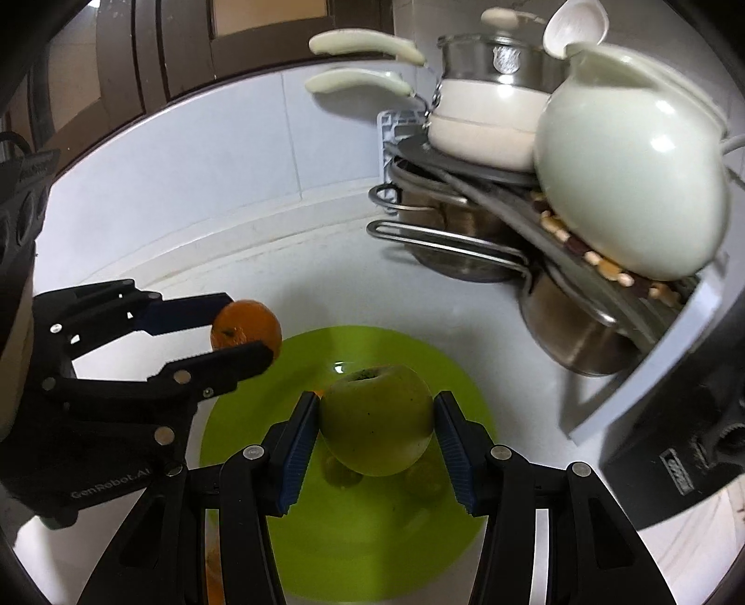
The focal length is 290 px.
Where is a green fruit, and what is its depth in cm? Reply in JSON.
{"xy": [376, 412], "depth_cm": 10.1}
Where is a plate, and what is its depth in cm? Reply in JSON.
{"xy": [371, 541], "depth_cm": 14.6}
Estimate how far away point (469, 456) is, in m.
0.073
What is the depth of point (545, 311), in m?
0.230
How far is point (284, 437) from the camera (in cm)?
8.5
